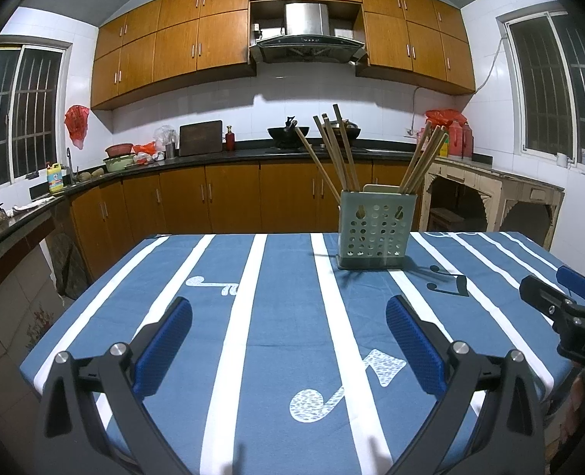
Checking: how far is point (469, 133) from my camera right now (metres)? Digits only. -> 1.551
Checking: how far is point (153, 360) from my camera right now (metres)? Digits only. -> 0.070
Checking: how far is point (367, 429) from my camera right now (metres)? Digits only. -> 0.153
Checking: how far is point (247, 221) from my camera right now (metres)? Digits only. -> 1.654
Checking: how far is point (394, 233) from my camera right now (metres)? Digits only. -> 0.390
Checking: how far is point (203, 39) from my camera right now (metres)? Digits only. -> 1.261
